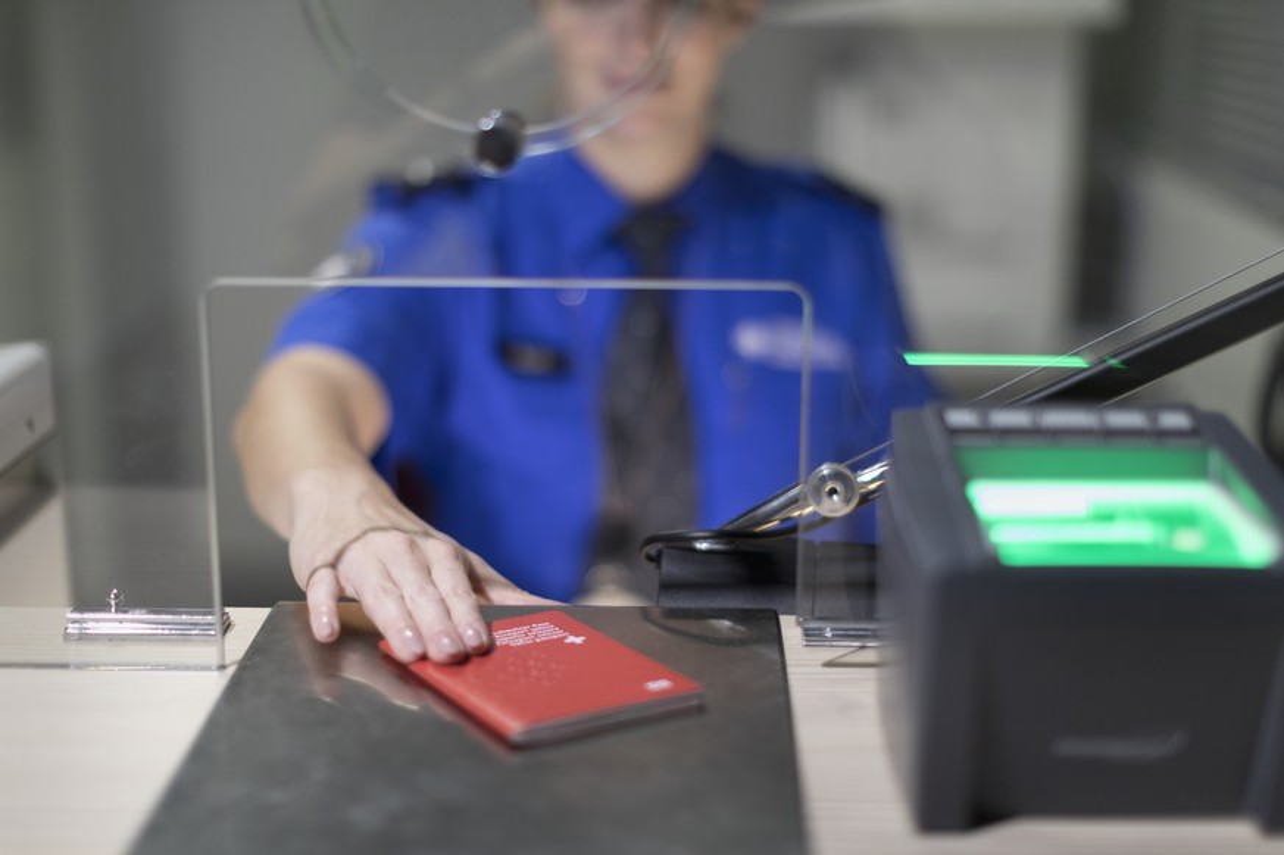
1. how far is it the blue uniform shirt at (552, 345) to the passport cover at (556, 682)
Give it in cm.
About 85.7 cm, straight-line.
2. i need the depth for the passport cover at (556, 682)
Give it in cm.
About 92.5 cm from the camera.
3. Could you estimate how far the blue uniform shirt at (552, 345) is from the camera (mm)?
Approximately 1764 mm.
